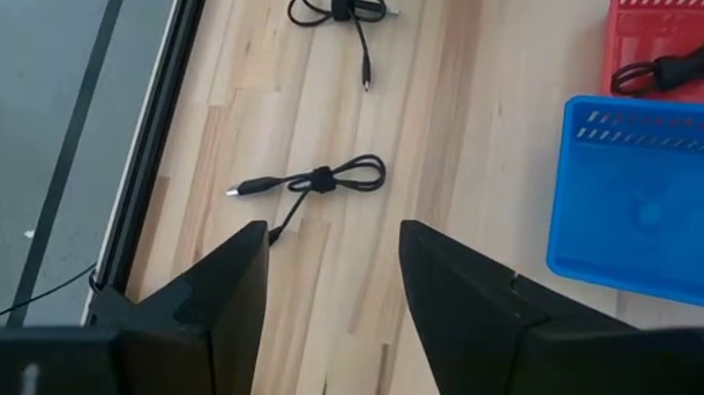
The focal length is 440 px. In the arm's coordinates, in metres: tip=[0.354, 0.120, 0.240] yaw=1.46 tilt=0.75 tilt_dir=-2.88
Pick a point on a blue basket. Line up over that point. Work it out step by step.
Blue basket: pixel (637, 237)
Spot straight below the gripper: (419, 296)
Gap right in the image ~ 0.149 m
Gap up in the image ~ 0.034 m
Image right, in the arm's axes = (cos(yaw), sin(yaw)) = (cos(1.46), sin(1.46)) = (0.111, 0.994)
Image up, in the arm's axes = (-sin(yaw), cos(yaw)) = (-0.994, 0.111)
Move = gap right * image right + gap up * image up = 0.149 * (0.111, 0.994) + 0.034 * (-0.994, 0.111) = (-0.017, 0.152) m
Target = tip + move = (0.354, 0.120) + (-0.017, 0.152) = (0.337, 0.272) m
Length of the move = sqrt((-0.017)**2 + 0.152**2) = 0.153 m
Already lined up (within 0.02 m)? 0.153 >= 0.02, so no
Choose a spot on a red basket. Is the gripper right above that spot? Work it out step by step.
Red basket: pixel (666, 12)
Spot straight below the gripper: (419, 296)
Gap right in the image ~ 0.198 m
Gap up in the image ~ 0.194 m
Image right, in the arm's axes = (cos(yaw), sin(yaw)) = (cos(1.46), sin(1.46)) = (0.111, 0.994)
Image up, in the arm's axes = (-sin(yaw), cos(yaw)) = (-0.994, 0.111)
Move = gap right * image right + gap up * image up = 0.198 * (0.111, 0.994) + 0.194 * (-0.994, 0.111) = (-0.171, 0.218) m
Target = tip + move = (0.354, 0.120) + (-0.171, 0.218) = (0.183, 0.338) m
Length of the move = sqrt((-0.171)**2 + 0.218**2) = 0.277 m
Lined up (within 0.02 m)? 0.277 >= 0.02, so no
